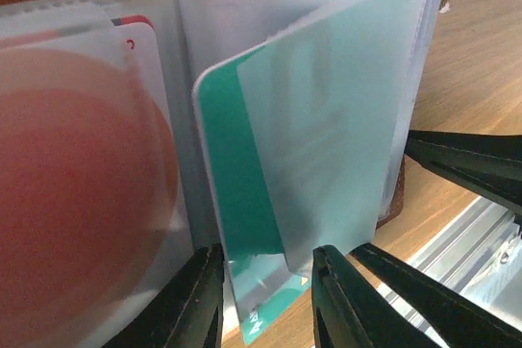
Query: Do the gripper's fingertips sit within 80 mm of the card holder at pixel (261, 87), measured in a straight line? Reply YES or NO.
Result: YES.
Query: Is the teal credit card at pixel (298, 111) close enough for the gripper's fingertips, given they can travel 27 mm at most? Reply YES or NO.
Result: NO.
